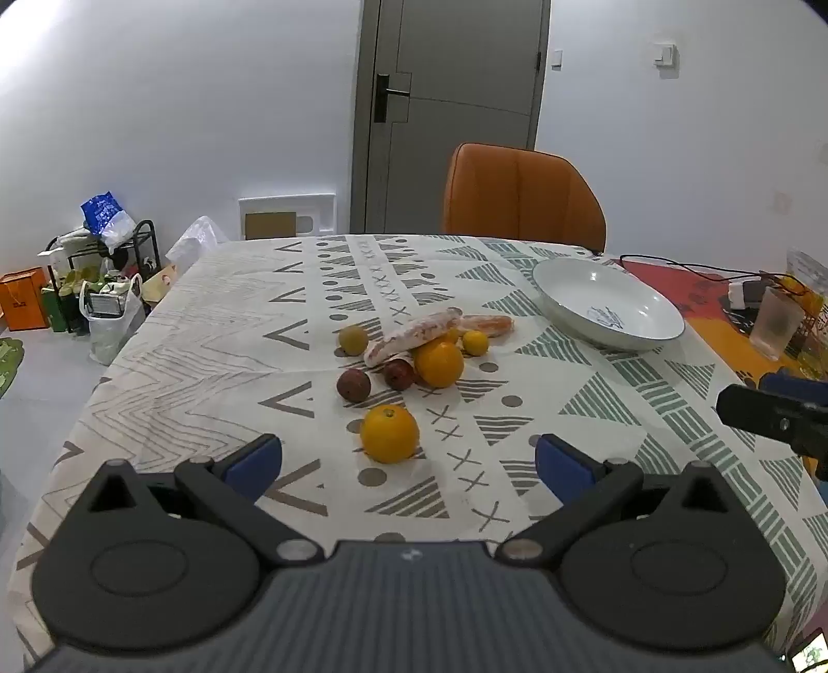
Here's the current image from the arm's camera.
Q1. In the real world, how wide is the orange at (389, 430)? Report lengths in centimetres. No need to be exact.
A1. 4 cm or so.

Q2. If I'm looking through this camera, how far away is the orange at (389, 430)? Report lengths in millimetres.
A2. 235 mm, roughly.

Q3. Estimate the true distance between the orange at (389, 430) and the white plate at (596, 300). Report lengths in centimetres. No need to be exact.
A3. My estimate is 38 cm.

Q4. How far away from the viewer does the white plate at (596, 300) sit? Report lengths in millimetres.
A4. About 480 mm from the camera.

